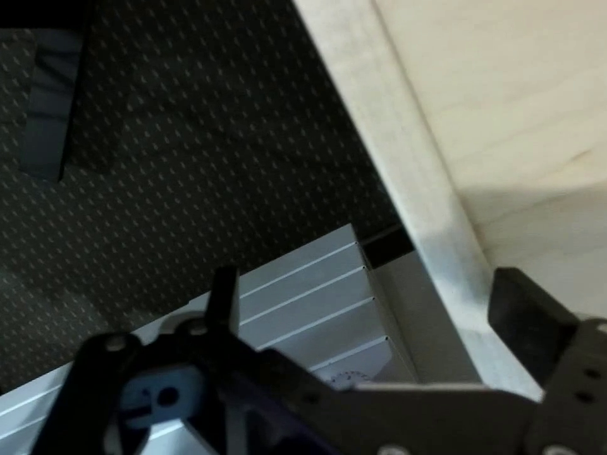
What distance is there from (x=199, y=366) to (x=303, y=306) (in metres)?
0.50

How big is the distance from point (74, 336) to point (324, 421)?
112.0cm

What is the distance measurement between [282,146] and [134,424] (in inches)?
31.13

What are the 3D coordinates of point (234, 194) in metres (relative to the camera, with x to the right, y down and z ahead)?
(-0.137, -0.064, 0.912)

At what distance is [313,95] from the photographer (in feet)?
2.75

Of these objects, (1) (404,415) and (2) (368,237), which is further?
(2) (368,237)

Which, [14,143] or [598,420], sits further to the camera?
[14,143]

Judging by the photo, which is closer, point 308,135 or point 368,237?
point 308,135

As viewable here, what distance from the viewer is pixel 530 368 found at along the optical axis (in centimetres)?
13.8

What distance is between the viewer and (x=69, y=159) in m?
0.87

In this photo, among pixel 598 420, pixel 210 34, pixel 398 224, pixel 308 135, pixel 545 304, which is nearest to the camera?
pixel 598 420

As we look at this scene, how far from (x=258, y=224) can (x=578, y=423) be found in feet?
2.85

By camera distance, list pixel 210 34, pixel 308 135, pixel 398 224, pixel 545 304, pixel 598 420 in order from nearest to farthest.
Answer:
pixel 598 420 → pixel 545 304 → pixel 210 34 → pixel 308 135 → pixel 398 224

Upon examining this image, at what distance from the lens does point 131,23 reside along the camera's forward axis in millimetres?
783

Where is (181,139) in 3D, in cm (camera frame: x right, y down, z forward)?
(-23.0, -16.5, 86.5)

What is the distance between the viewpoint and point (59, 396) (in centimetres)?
8.9

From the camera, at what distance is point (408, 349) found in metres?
0.63

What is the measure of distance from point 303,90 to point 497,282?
2.390ft

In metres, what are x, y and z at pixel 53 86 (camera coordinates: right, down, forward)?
(-0.434, -0.244, 0.786)

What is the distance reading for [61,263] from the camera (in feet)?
3.15

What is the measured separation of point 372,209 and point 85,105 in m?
0.58

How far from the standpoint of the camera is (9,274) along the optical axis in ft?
3.17

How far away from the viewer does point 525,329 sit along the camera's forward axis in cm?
14.2
